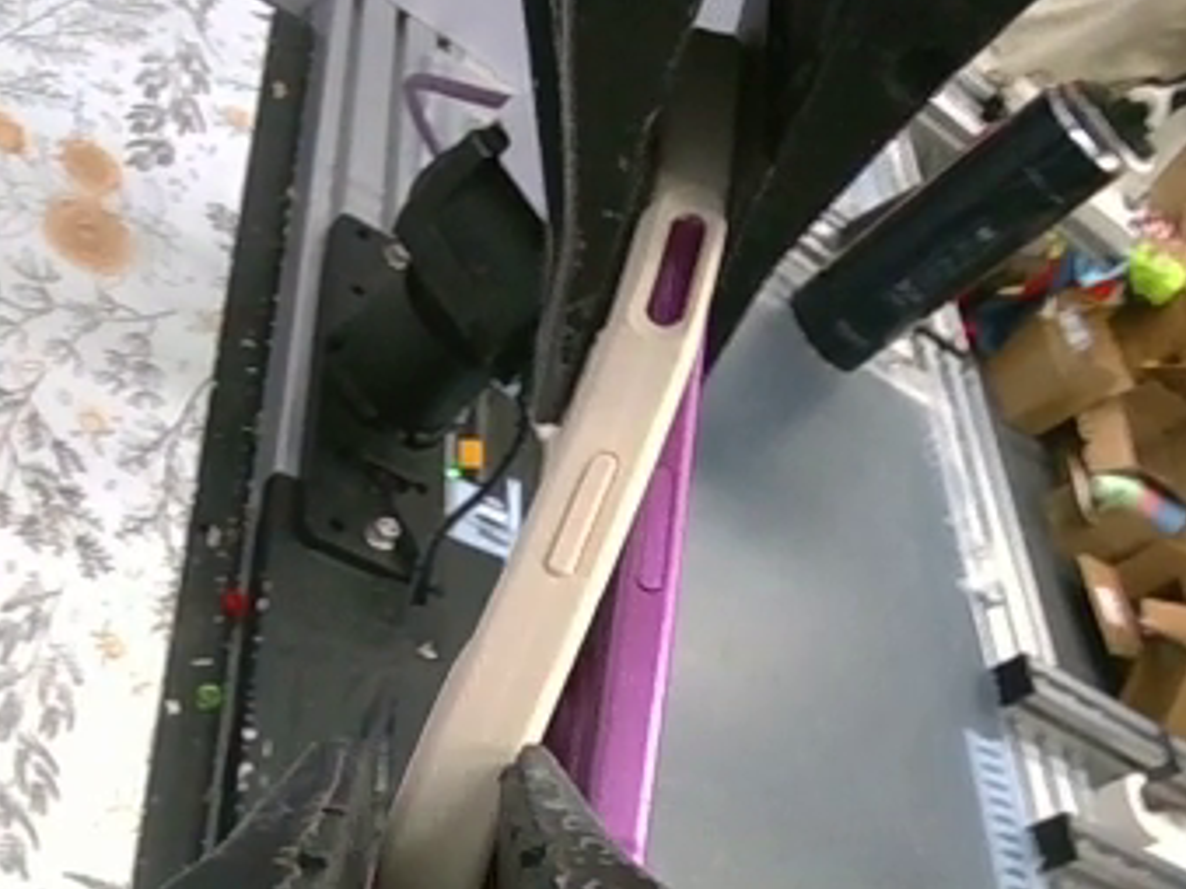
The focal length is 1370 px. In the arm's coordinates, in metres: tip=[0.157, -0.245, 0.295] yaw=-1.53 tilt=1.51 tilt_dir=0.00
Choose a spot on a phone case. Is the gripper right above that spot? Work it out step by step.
Phone case: at (554, 589)
Going straight down, the gripper lands at: (424, 777)
Error right in the picture ≈ 0.009 m
Error up in the picture ≈ 0.022 m
Picture right, in the arm's axes = (cos(yaw), sin(yaw)) = (cos(-1.53), sin(-1.53)) = (0.041, -0.999)
Picture up, in the arm's axes = (-sin(yaw), cos(yaw)) = (0.999, 0.041)
Move = error right × picture right + error up × picture up = 0.009 × (0.041, -0.999) + 0.022 × (0.999, 0.041) = (0.022, -0.008) m
Target = tip + move = (0.157, -0.245) + (0.022, -0.008) = (0.179, -0.253) m
Length of the move = √(0.022² + (-0.008)²) = 0.023 m
Lined up (within 0.02 m)? 0.023 ≥ 0.02, so no
